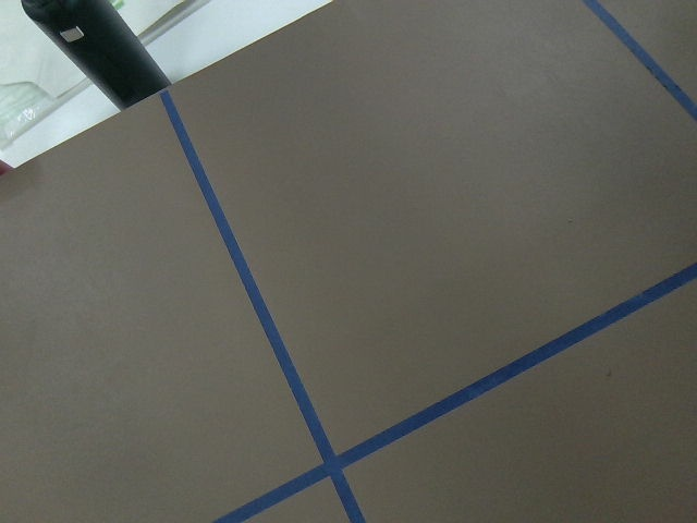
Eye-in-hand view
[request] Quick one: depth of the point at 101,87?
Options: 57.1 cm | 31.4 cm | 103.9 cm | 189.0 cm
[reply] 57.1 cm
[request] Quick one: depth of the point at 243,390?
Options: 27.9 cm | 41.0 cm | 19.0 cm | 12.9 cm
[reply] 41.0 cm
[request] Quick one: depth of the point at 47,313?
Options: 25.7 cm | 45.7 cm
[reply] 45.7 cm
